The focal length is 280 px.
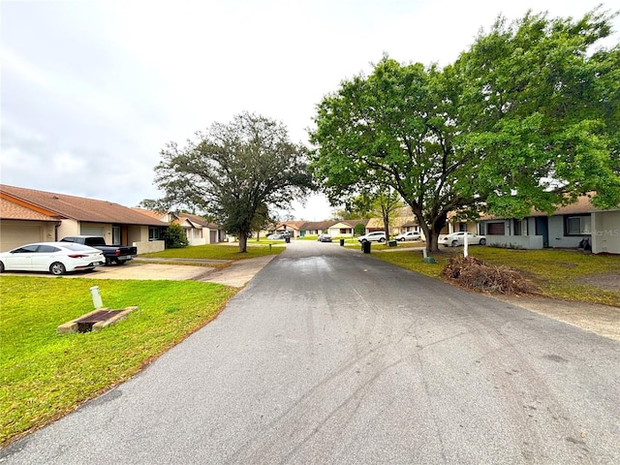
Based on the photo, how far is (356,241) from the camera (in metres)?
43.3

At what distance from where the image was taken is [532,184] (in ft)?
33.6

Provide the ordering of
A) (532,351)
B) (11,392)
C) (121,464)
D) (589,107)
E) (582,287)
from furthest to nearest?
1. (589,107)
2. (582,287)
3. (532,351)
4. (11,392)
5. (121,464)

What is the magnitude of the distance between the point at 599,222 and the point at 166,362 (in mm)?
22699

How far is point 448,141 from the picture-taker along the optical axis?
1385 centimetres

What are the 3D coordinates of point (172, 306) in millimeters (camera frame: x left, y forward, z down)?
(3308, 6770, 1789)

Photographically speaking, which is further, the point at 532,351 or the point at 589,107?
the point at 589,107

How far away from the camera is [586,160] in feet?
26.5

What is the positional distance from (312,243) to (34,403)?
3830 cm

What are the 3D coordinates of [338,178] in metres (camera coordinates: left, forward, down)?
(-1.42, 13.90, -2.66)

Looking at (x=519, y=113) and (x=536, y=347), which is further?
(x=519, y=113)

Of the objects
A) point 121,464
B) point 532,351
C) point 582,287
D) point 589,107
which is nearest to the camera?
point 121,464

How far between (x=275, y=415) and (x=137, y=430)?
1214 mm

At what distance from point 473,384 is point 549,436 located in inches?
32.7

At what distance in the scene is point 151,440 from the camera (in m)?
2.35

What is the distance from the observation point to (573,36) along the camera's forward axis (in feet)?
35.2

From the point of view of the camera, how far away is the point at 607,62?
901 cm

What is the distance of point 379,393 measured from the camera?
9.73ft

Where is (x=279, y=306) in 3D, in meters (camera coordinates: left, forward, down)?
(0.72, 6.58, 1.74)

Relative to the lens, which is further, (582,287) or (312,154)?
(312,154)

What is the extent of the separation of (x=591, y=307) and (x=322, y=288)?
644 centimetres

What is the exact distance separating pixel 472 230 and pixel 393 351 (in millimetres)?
31052

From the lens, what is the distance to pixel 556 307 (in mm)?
6355
